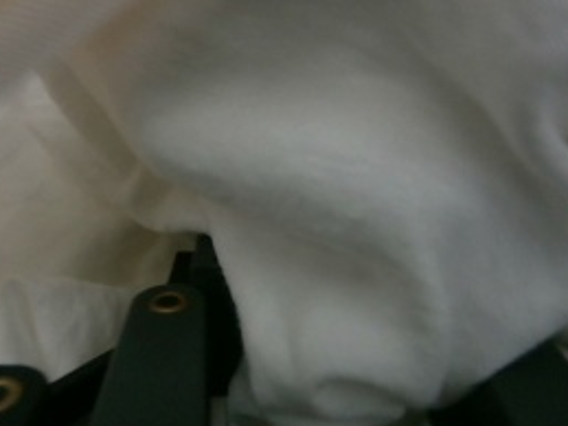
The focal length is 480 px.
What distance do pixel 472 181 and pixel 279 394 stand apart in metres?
0.045

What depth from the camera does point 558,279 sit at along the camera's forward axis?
0.252 feet

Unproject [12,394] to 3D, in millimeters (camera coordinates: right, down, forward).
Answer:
(-36, 24, 62)

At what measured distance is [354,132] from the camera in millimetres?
73

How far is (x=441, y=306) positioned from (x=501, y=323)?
0.034 ft

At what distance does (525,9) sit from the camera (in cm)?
6.3

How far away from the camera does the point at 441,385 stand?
75 millimetres

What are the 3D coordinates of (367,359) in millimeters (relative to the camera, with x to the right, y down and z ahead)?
(12, 22, 74)

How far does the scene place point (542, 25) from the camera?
0.207ft

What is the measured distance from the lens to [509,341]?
7.4 cm

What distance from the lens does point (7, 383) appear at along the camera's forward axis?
0.064 m

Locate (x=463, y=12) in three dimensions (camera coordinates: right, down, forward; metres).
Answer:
(0.025, -0.028, 0.066)

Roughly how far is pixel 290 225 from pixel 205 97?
0.083 feet

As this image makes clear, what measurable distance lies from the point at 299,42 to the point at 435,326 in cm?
4.8

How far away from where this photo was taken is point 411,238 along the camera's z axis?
0.230 ft

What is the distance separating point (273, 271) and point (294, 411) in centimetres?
2.3

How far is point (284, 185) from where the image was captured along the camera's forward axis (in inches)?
2.85

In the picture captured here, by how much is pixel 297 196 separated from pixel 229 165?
0.012 metres
